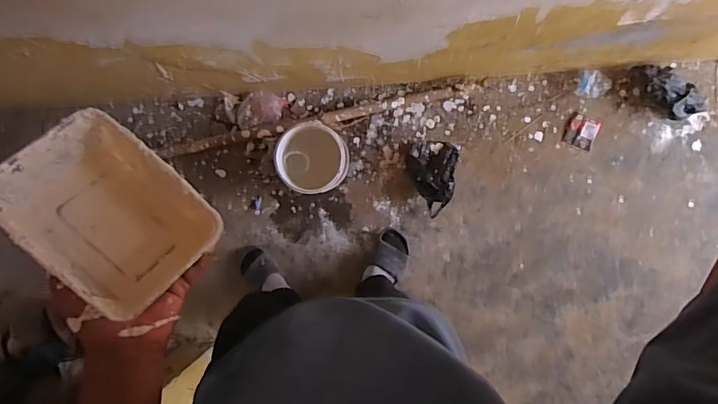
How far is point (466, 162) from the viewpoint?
1399 mm

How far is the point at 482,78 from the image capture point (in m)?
1.312

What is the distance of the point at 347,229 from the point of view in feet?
4.644

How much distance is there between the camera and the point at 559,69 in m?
1.304

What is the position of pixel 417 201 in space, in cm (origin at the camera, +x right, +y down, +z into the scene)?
(17.2, -0.2, 139.3)

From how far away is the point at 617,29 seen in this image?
0.980 m

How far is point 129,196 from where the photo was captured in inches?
18.37

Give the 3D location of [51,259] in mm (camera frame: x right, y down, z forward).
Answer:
(-251, 47, 406)

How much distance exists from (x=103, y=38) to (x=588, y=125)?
1211 millimetres

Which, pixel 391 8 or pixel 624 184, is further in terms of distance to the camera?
pixel 624 184

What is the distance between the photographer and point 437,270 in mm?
1404

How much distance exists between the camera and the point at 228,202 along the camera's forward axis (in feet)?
4.653

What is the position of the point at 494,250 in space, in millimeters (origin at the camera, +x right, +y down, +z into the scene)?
(401, 145, 1395)

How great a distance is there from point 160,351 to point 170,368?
98.5 cm

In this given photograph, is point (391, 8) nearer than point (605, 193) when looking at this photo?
Yes

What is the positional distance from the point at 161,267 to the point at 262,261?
91.8 centimetres

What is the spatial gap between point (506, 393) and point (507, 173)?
2.143 ft

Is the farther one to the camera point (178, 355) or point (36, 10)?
point (178, 355)

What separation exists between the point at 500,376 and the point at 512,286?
271mm

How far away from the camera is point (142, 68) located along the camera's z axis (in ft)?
3.476

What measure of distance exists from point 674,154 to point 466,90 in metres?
0.637
